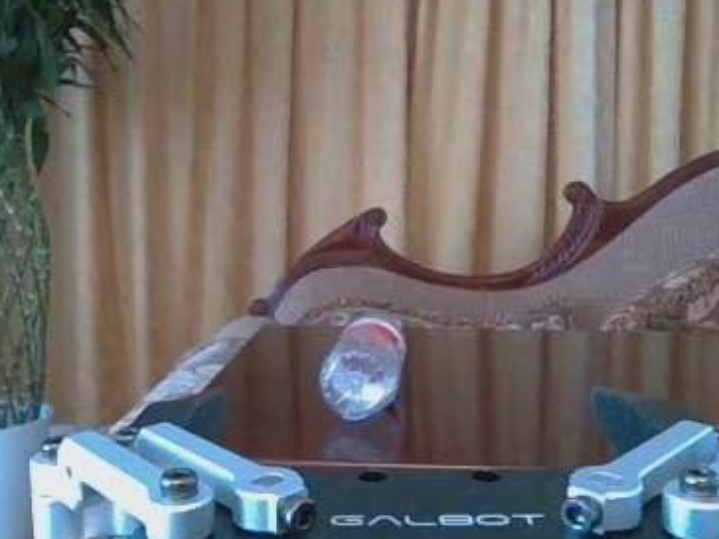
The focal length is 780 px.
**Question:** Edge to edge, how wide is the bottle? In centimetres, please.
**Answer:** Just about 6.4 centimetres.

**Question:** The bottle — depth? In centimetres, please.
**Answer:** The camera is 63.8 centimetres from the bottle.

